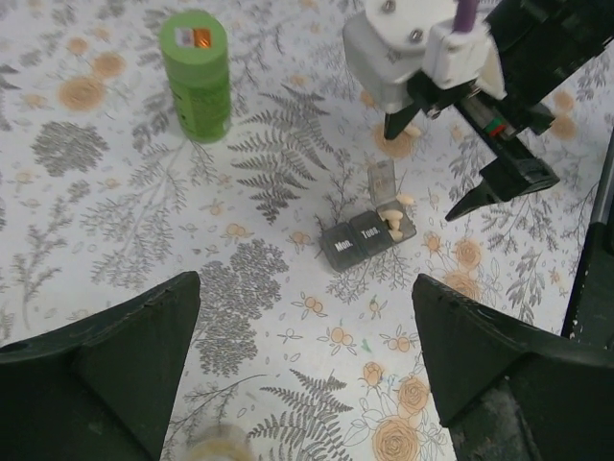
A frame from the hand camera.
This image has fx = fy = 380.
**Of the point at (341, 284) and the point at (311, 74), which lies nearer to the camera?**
the point at (341, 284)

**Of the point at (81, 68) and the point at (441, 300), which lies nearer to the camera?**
the point at (441, 300)

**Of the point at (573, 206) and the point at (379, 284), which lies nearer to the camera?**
the point at (379, 284)

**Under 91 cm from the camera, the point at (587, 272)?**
yes

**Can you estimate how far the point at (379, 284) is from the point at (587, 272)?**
23.0 cm

